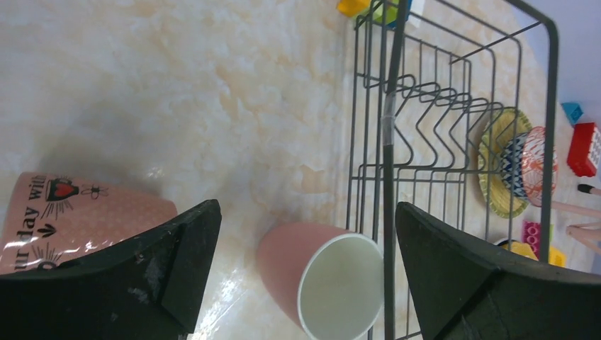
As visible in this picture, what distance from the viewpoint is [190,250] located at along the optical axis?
111mm

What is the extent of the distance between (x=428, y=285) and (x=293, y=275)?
11.7 cm

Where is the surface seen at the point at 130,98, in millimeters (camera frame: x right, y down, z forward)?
(-137, -56, 237)

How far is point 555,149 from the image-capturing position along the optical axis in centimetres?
61.8

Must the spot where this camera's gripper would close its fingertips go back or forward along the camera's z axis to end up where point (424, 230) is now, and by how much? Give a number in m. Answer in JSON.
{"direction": "back", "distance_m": 0.037}

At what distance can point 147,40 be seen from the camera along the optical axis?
9.53 inches

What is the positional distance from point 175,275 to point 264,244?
0.19 metres

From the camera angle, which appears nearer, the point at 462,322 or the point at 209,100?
the point at 462,322

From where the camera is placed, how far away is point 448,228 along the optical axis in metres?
0.10

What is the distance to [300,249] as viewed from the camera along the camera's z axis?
8.64 inches

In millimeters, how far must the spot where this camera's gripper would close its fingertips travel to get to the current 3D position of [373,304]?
134

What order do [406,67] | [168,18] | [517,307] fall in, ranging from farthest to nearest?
[406,67], [168,18], [517,307]

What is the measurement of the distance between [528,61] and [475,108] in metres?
0.20

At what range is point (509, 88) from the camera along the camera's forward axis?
1.709ft

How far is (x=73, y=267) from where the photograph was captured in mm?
69

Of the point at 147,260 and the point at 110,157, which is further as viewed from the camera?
the point at 110,157

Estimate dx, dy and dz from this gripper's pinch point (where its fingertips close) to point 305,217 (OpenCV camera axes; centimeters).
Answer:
(-0.1, 3.0, 17.0)

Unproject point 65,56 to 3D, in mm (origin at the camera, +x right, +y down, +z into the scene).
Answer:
(-172, -81, 216)

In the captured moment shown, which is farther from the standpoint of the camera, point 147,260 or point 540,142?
point 540,142

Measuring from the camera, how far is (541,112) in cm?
58.3

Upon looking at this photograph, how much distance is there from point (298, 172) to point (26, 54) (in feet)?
0.74

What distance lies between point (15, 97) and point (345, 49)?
0.949ft

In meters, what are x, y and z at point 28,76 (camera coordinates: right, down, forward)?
(-0.189, -0.064, 0.206)

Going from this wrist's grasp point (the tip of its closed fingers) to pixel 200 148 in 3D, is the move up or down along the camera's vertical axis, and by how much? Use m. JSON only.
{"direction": "up", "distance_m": 0.038}

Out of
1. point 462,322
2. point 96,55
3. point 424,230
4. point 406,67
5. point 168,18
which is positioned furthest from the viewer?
point 406,67

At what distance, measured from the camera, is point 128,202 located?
20.3 centimetres

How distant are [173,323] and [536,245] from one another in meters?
0.64
